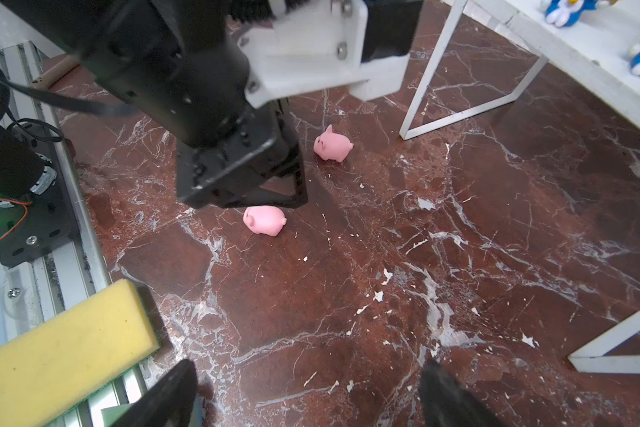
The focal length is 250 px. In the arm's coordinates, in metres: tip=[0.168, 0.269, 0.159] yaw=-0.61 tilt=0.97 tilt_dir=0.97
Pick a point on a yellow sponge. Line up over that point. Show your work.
Yellow sponge: at (63, 350)
Where the gripper would land: (303, 374)
Gap right in the image ~ -0.200 m
Gap up in the image ~ 0.017 m
Image right, in the arm's axes = (cos(yaw), sin(yaw)) = (cos(-0.61), sin(-0.61)) = (0.820, -0.573)
Image up, in the arm's axes = (-sin(yaw), cos(yaw)) = (0.573, 0.820)
Move = gap right * image right + gap up * image up = -0.200 * (0.820, -0.573) + 0.017 * (0.573, 0.820) = (-0.154, 0.129) m
Goal = tip + move = (0.168, 0.269) + (-0.154, 0.129) = (0.014, 0.398) m
Distance to move = sqrt((-0.154)**2 + 0.129**2) = 0.201 m
Lined up before the move (within 0.02 m)? 0.201 >= 0.02, so no
